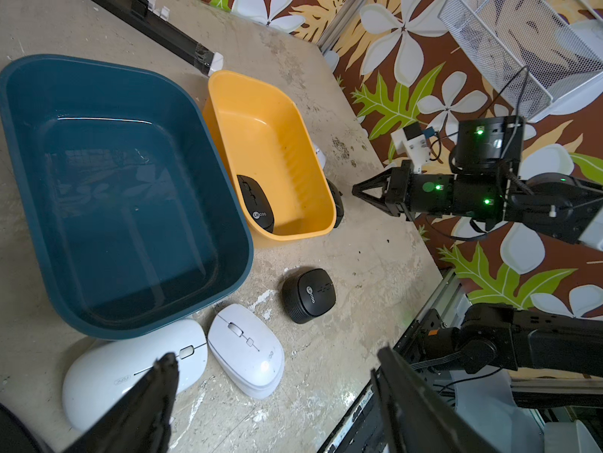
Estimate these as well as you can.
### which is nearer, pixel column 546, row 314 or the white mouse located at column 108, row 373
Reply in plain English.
The white mouse located at column 108, row 373 is nearer the lens.

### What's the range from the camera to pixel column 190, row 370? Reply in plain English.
I'd say 22.6 cm.

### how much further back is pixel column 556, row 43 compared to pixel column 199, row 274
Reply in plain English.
It's 23.7 cm farther away.

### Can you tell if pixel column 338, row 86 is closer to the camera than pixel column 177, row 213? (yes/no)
no

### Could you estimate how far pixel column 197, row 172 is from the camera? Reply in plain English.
30.0 cm, roughly.

